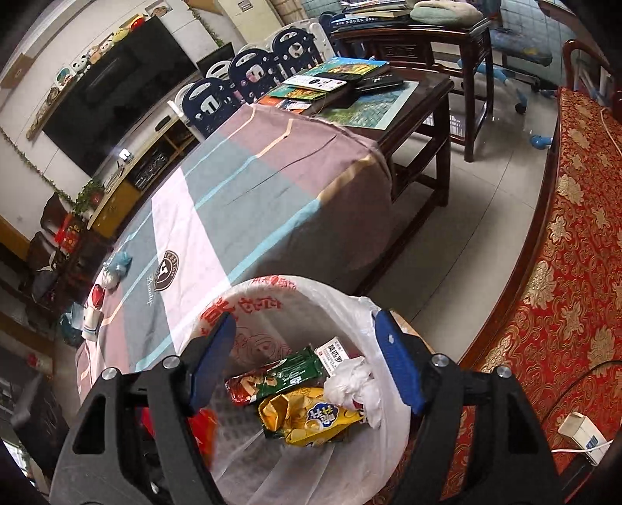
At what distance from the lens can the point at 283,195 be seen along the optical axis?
0.332 meters

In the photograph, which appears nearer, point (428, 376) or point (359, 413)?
point (428, 376)

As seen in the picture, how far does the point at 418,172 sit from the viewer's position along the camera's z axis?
1.556ft

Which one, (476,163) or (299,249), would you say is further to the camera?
(476,163)

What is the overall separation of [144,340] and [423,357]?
16.40 inches

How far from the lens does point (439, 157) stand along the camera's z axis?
555 mm

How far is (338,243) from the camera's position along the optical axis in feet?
1.124

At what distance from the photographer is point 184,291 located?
32.5 cm

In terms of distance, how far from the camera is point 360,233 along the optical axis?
361 mm

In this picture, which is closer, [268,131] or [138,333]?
[138,333]

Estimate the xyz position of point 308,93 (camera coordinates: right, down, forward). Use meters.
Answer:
(0.002, -0.338, 0.430)

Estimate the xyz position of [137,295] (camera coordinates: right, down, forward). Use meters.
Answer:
(-0.343, 0.088, 0.387)

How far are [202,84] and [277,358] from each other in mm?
1579

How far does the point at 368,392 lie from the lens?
0.229 m

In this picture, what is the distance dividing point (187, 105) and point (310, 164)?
53.88 inches

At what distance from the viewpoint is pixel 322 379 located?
1.014 ft

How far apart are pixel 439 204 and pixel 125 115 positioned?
2826 mm

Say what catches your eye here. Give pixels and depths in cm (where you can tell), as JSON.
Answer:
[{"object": "dark wooden side table", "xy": [427, 101], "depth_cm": 33.7}, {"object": "yellow crisp packet", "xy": [307, 419], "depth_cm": 24.4}, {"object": "white charger", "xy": [583, 431]}, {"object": "brown round badge", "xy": [167, 270], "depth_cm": 36.9}, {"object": "small printed paper slip", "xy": [336, 355], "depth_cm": 30.8}, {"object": "television", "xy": [116, 89]}]
